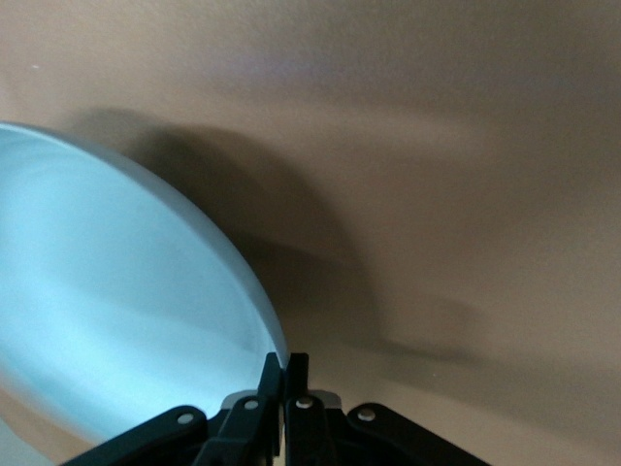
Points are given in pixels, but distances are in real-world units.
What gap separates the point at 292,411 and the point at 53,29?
195mm

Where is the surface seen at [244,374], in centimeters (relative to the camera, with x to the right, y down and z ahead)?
(-3.1, 6.4, 17.0)

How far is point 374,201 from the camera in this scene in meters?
0.133

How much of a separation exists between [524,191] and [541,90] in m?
0.028

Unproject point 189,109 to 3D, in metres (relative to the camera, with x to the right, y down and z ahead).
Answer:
(-0.051, -0.052, 0.154)

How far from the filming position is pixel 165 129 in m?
0.166

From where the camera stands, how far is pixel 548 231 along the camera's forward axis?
110 mm

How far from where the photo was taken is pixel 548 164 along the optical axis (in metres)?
0.102

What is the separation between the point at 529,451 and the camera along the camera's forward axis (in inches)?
5.98

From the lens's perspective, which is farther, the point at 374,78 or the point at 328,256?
the point at 328,256

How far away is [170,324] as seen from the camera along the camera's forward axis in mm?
177

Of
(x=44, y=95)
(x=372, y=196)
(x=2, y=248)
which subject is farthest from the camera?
(x=44, y=95)

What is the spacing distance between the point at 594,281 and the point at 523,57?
6.8 cm

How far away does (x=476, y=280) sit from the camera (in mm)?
128

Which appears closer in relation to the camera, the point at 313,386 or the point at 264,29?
the point at 264,29

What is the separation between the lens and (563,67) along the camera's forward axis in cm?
9.1
